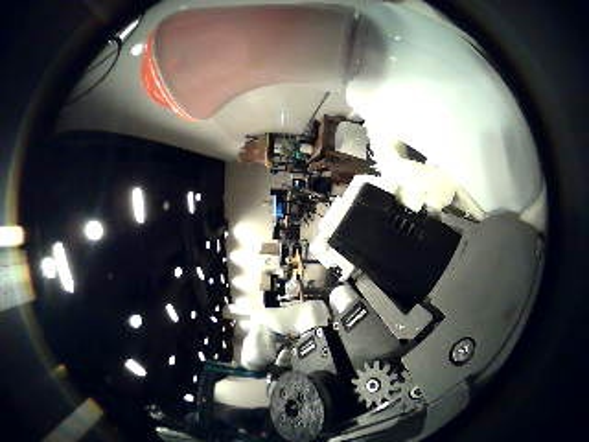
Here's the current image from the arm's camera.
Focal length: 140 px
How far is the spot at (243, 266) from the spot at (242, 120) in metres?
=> Roughly 6.1m.
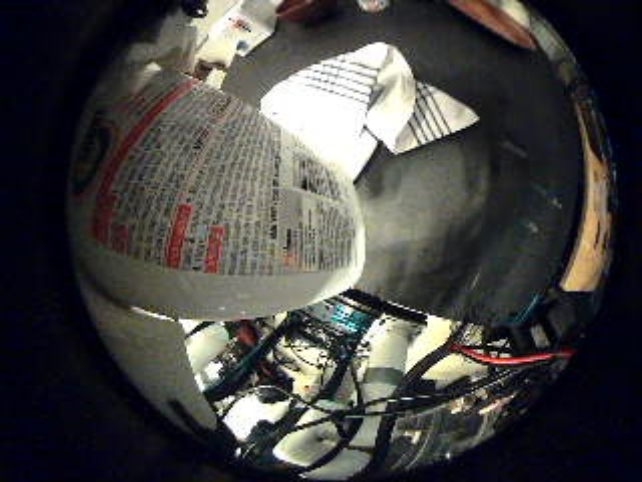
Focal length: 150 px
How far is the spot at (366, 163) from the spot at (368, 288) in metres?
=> Roughly 0.2m.
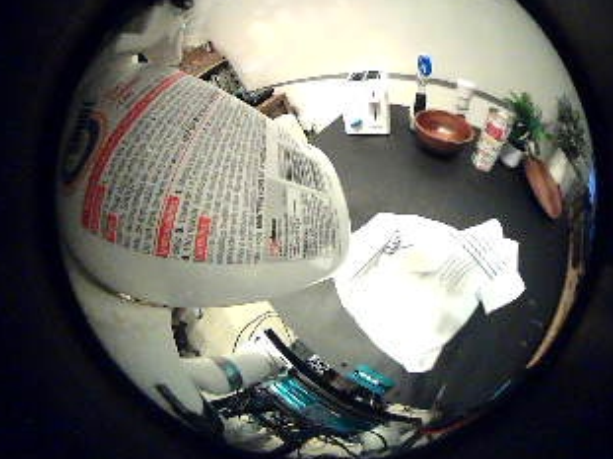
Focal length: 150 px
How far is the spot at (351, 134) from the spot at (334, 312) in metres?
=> Roughly 0.5m.
